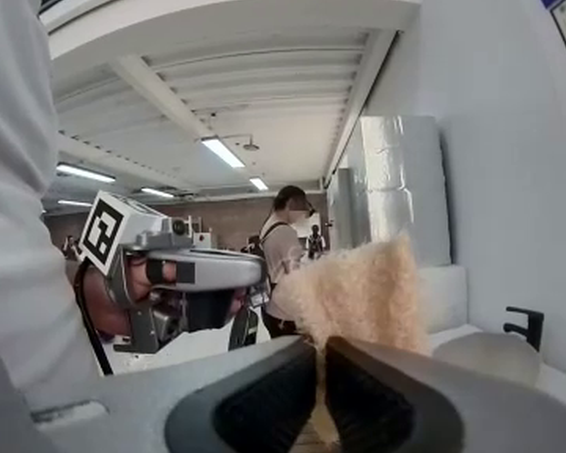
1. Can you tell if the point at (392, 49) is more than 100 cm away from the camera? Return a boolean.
True
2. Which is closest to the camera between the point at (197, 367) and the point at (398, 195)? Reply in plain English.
The point at (197, 367) is closest.
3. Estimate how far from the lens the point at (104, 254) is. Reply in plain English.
Close to 20.9 cm.
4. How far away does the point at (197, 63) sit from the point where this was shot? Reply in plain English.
The point at (197, 63) sits about 176.7 cm away.
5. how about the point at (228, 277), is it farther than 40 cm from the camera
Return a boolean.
False
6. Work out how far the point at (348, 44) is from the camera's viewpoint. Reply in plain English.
Estimated at 155.9 cm.
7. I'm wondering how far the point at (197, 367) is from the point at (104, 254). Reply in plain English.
19.6 cm or so.
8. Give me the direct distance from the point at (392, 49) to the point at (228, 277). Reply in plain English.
About 188.9 cm, straight-line.
